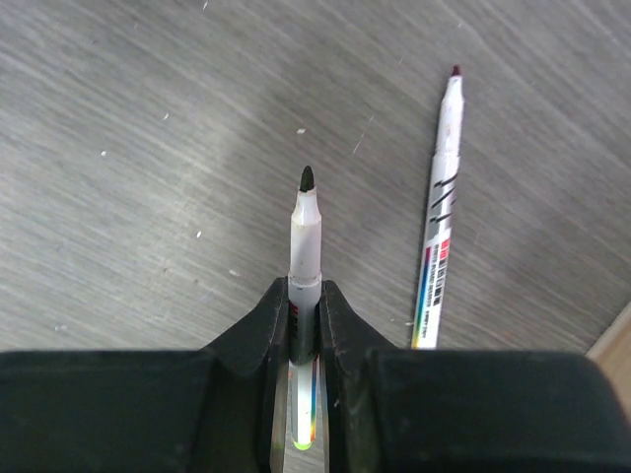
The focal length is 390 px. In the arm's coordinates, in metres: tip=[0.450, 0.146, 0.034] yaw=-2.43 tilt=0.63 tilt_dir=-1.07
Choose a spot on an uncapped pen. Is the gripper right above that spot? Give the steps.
Uncapped pen: at (305, 231)
Going straight down, the gripper lands at: (304, 287)
Gap right in the picture ~ -0.004 m
Gap up in the picture ~ 0.030 m
Picture right, in the arm's axes = (cos(yaw), sin(yaw)) = (cos(-2.43), sin(-2.43)) = (-0.757, -0.653)
Picture up, in the arm's axes = (-sin(yaw), cos(yaw)) = (0.653, -0.757)
Move = gap right * picture right + gap up * picture up = -0.004 * (-0.757, -0.653) + 0.030 * (0.653, -0.757) = (0.023, -0.020) m
Goal = tip + move = (0.450, 0.146) + (0.023, -0.020) = (0.473, 0.126) m
Length of the move = sqrt(0.023**2 + (-0.020)**2) = 0.030 m
Lined up (within 0.02 m)? 0.030 >= 0.02, so no
